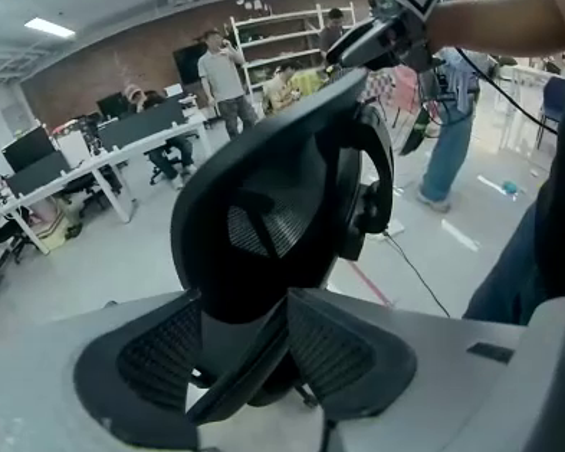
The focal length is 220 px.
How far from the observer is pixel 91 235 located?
196.0 cm

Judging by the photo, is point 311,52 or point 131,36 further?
point 311,52

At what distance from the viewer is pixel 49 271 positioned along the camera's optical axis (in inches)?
62.09

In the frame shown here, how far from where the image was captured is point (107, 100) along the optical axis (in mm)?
2922

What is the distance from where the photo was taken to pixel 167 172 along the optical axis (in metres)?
2.25

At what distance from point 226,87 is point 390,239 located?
238.8cm

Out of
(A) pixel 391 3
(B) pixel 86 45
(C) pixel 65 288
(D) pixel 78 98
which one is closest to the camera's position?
(A) pixel 391 3

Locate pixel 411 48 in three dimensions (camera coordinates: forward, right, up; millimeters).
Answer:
(238, 203, 245)

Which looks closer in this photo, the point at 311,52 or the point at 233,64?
the point at 233,64

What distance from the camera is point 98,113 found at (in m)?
3.03

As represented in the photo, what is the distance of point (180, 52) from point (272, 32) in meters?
2.03

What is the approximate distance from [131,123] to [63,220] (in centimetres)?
175.0

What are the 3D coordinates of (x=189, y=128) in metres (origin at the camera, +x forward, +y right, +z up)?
(1.754, -0.857, 0.891)

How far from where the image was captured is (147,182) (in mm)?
2695

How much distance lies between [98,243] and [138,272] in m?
0.82

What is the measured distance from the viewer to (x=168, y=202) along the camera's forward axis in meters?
2.25

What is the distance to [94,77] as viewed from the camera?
259.9 centimetres

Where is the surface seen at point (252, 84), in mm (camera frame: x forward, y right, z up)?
(3923, -559, 2961)

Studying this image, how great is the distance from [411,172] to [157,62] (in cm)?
465.5

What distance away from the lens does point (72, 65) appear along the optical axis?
223.9cm

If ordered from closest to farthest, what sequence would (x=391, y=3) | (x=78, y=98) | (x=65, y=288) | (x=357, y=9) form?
(x=391, y=3), (x=65, y=288), (x=78, y=98), (x=357, y=9)

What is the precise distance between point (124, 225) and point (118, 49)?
3.62 metres

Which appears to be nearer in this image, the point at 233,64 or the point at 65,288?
the point at 65,288
